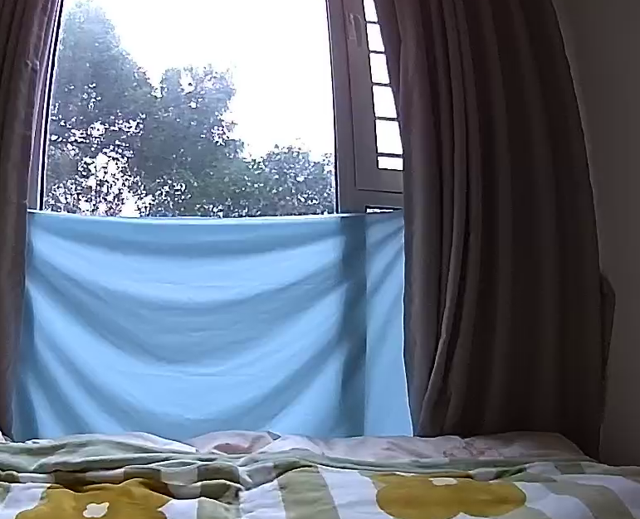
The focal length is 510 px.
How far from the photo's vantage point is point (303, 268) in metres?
1.422

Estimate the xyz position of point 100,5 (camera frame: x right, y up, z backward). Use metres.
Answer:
(-0.660, 0.891, -1.436)

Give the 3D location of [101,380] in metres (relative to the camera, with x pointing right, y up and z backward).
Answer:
(-0.591, -0.315, -1.265)

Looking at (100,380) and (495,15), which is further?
(495,15)

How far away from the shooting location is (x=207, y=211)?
1433 mm

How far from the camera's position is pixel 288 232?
142.7 cm

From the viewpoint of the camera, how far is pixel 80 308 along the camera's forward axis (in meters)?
1.277

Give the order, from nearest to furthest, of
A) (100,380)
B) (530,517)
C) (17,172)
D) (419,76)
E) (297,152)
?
(530,517) → (17,172) → (100,380) → (419,76) → (297,152)

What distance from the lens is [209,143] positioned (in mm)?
1461

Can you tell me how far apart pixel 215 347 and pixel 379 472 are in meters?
0.650

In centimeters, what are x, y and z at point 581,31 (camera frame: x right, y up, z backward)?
(85.9, 79.1, -139.2)

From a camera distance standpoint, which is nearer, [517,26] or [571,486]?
[571,486]

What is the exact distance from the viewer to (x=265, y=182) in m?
1.485

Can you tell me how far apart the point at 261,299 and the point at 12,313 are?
667mm

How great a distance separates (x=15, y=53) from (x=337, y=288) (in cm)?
112.8

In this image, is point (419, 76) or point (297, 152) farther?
point (297, 152)

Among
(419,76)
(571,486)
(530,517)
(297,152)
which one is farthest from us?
(297,152)

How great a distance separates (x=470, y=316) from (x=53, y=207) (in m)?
1.180

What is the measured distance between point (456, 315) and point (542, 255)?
339 millimetres

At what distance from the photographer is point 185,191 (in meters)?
1.426

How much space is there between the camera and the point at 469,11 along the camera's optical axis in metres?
1.417

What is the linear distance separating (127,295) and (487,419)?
3.373ft

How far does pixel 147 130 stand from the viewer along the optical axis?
142.1 cm
